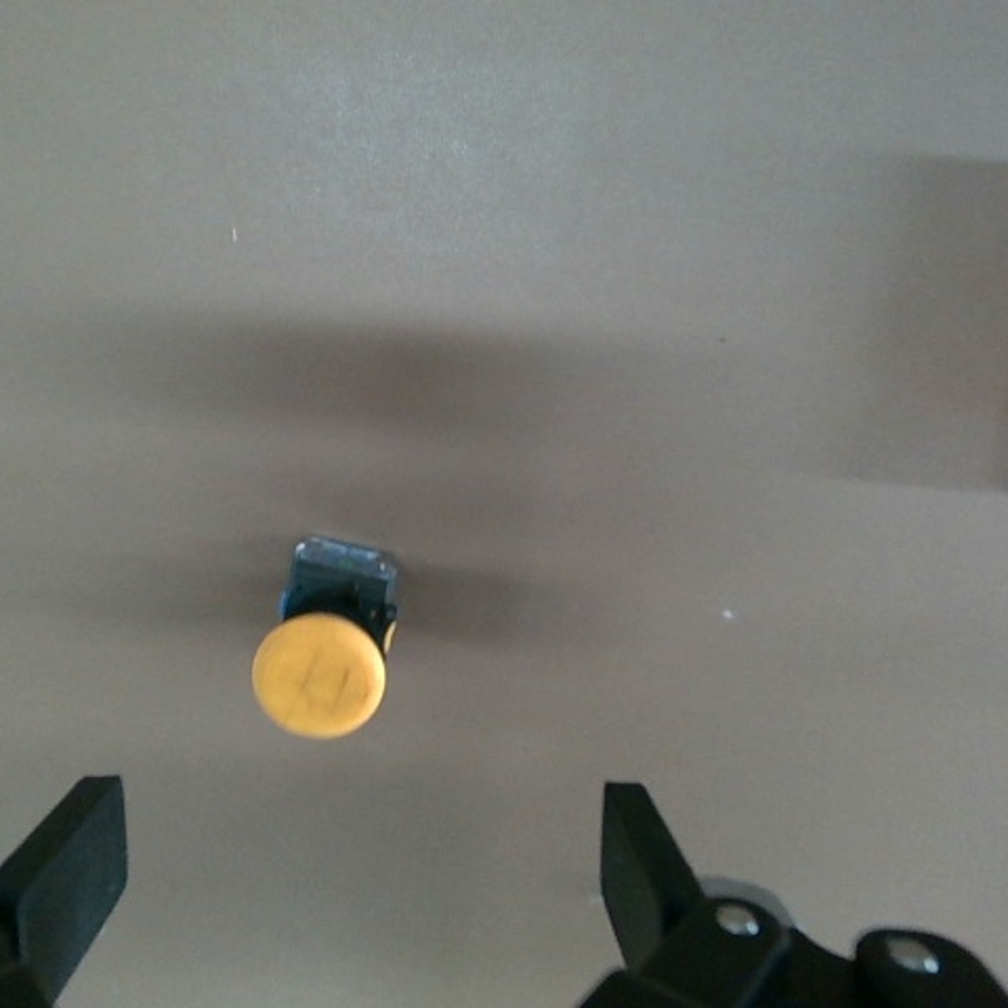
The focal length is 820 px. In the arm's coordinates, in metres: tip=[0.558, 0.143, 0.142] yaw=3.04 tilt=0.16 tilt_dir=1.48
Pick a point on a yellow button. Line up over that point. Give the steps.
Yellow button: at (320, 673)
Going straight down, the gripper lands at: (389, 587)
Error right in the image ~ -0.018 m
Error up in the image ~ -0.008 m
Image right, in the arm's axes = (cos(yaw), sin(yaw)) = (cos(3.04), sin(3.04)) = (-0.995, 0.101)
Image up, in the arm's axes = (-sin(yaw), cos(yaw)) = (-0.101, -0.995)
Move = error right * image right + error up * image up = -0.018 * (-0.995, 0.101) + (-0.008) * (-0.101, -0.995) = (0.019, 0.006) m
Target = tip + move = (0.558, 0.143) + (0.019, 0.006) = (0.577, 0.149) m
Length of the move = sqrt(0.019**2 + 0.006**2) = 0.01992 m
Lined up before the move (within 0.02 m)? 0.01992 < 0.02, so yes
